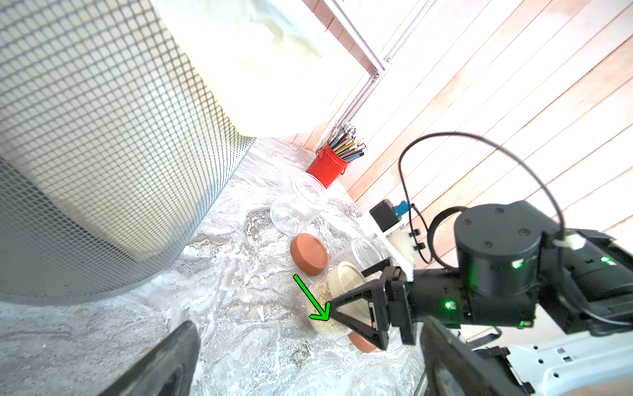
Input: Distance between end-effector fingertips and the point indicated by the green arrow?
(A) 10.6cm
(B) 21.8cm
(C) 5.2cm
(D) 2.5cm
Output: (B) 21.8cm
